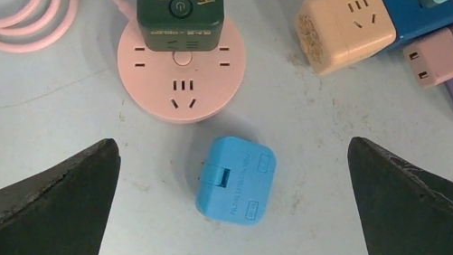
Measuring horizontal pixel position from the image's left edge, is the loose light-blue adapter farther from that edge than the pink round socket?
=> Yes.
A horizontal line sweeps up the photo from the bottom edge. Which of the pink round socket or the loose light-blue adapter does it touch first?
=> The loose light-blue adapter.
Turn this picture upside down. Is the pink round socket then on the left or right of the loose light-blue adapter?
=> Right.
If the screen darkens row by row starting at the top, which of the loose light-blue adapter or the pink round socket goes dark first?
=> The pink round socket.
